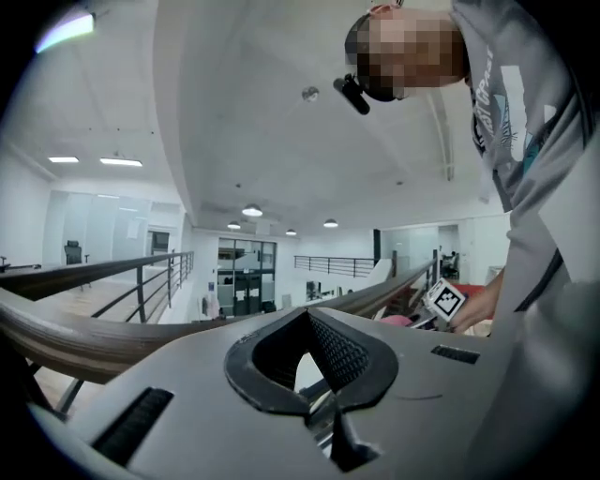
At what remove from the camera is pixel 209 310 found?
20.187 ft

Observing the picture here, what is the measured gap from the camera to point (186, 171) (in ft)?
5.723

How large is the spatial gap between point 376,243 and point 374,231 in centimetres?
56.0

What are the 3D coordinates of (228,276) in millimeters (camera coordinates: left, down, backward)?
(4418, 2236, -7454)

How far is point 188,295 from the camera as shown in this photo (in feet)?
8.346

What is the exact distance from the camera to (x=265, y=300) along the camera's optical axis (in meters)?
8.676

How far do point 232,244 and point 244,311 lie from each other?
13.855ft

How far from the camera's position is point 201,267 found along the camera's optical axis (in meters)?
6.336

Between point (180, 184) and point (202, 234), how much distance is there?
5.652 metres

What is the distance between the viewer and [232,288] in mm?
7503

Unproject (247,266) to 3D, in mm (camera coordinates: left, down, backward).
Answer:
(3533, 1793, -8218)

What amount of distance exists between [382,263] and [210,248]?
8.016 meters

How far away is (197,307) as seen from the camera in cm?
590.3

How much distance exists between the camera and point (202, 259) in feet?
21.047

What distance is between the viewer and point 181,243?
11.497 feet

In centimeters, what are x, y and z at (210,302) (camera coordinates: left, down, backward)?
(496.2, 342.3, -627.0)

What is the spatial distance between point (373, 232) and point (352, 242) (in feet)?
3.815
